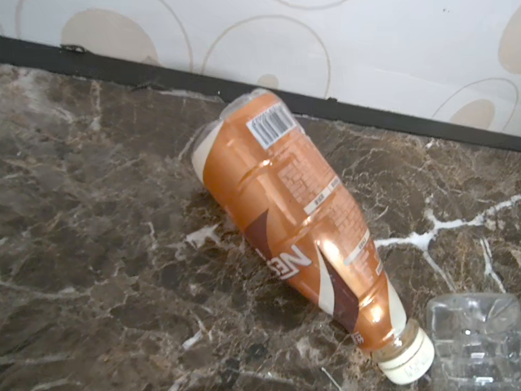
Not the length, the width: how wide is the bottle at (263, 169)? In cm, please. 5.2 centimeters
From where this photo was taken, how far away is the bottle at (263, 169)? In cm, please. 16.6 centimeters
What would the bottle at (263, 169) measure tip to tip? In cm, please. 16.3 centimeters
